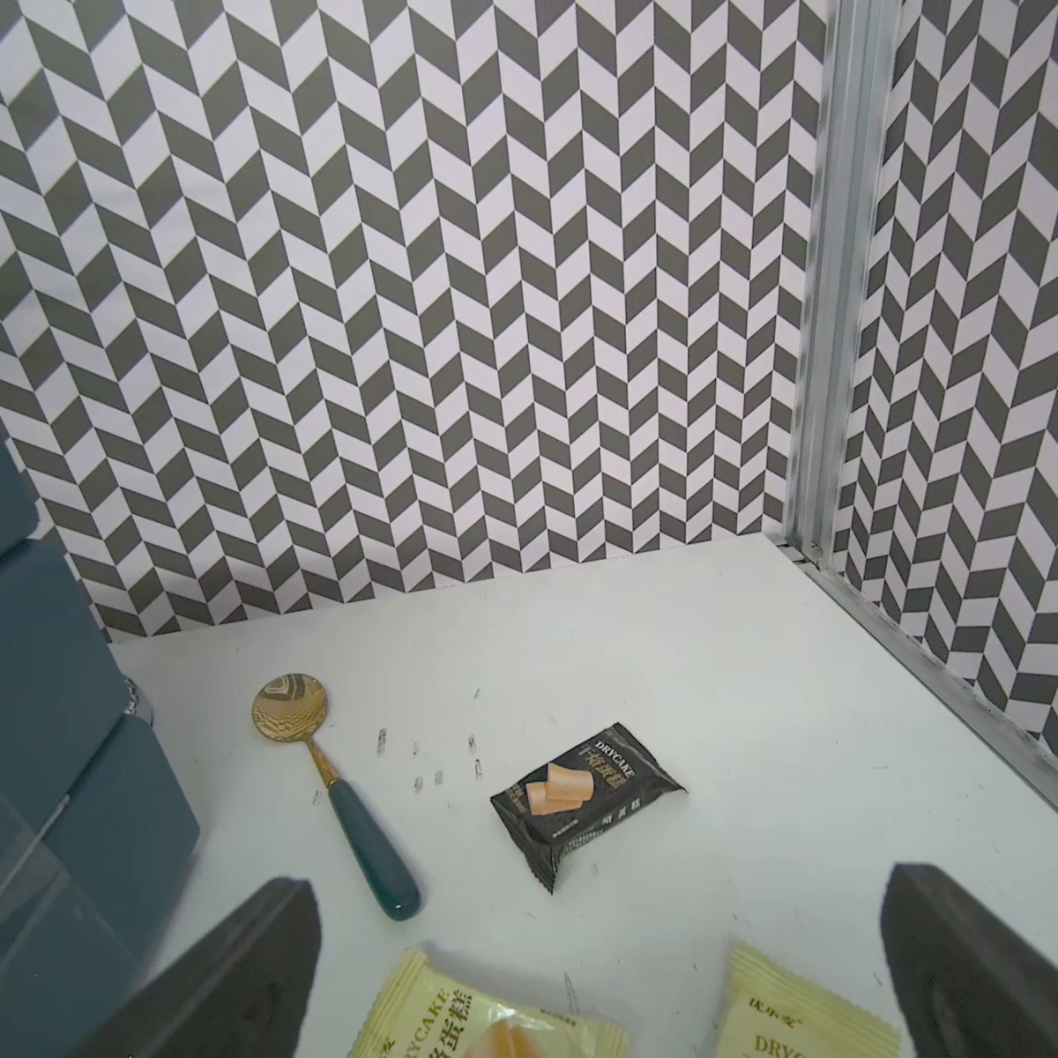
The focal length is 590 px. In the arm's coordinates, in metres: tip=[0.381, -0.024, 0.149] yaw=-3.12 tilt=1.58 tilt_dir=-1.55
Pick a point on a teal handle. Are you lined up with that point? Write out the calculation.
Teal handle: at (350, 807)
Spot straight below the gripper: below the image
Error right in the image ≈ -0.109 m
Error up in the image ≈ 0.144 m
Image right, in the arm's axes = (cos(yaw), sin(yaw)) = (cos(-3.12), sin(-3.12)) = (-1.000, -0.022)
Image up, in the arm's axes = (-sin(yaw), cos(yaw)) = (0.022, -1.000)
Move = error right × image right + error up × image up = -0.109 × (-1.000, -0.022) + 0.144 × (0.022, -1.000) = (0.112, -0.142) m
Target = tip + move = (0.381, -0.024) + (0.112, -0.142) = (0.493, -0.166) m
Length of the move = √(0.112² + (-0.142)²) = 0.181 m
Lined up (within 0.02 m)? 0.181 ≥ 0.02, so no
